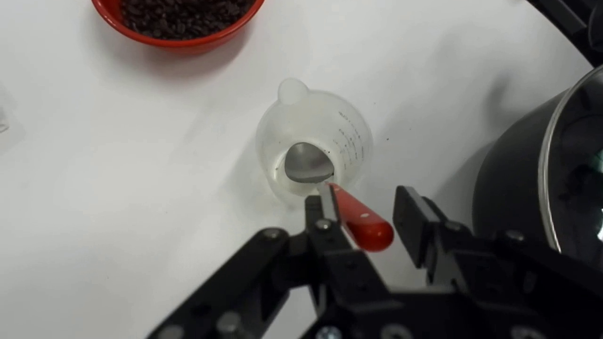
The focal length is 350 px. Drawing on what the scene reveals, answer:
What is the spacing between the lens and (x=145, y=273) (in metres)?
0.293

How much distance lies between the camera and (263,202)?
1.033 ft

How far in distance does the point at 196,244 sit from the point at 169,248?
0.022 m

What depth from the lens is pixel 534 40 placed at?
15.10 inches

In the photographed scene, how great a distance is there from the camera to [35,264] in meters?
0.290

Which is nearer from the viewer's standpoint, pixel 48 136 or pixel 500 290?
pixel 500 290

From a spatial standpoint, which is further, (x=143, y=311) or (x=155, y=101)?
(x=155, y=101)

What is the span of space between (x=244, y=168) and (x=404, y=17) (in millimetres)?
244

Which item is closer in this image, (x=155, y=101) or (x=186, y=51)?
(x=186, y=51)

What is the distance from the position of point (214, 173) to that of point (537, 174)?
0.252 m

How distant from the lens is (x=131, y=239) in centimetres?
30.0

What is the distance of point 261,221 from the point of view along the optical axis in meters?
0.310

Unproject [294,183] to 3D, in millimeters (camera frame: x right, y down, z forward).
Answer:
(-6, 12, 312)

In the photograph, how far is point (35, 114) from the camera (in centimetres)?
32.7

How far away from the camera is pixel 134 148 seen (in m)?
0.323

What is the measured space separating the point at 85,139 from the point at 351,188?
25.2 cm

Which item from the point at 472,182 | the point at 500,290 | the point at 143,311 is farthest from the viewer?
the point at 472,182

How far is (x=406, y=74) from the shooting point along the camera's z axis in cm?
36.1

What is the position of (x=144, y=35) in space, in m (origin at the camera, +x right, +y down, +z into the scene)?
(-0.149, -0.128, 0.330)

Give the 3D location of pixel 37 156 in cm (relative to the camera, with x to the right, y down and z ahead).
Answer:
(-24.0, -1.2, 31.6)

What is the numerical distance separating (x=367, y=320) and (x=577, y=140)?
1.220 feet

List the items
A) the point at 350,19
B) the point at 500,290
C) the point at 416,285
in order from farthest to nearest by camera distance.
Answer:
the point at 350,19, the point at 416,285, the point at 500,290

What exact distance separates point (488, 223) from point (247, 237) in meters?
0.198
